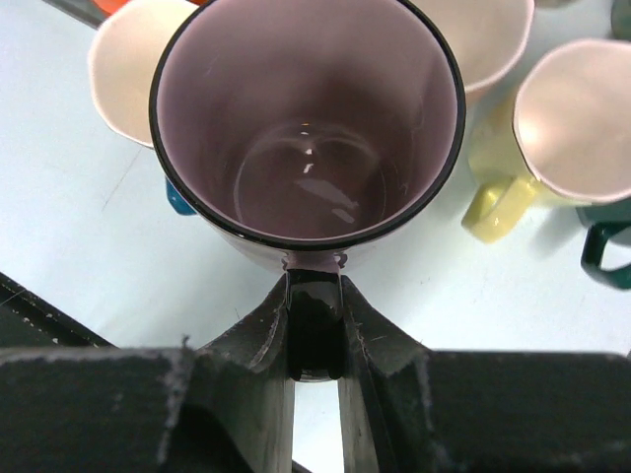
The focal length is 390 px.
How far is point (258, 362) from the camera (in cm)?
7.0
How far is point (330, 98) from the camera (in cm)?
16.0
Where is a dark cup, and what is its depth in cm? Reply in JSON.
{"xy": [308, 118], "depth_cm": 17.1}
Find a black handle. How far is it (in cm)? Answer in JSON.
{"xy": [314, 291], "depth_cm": 11.5}
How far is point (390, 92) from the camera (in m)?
0.142
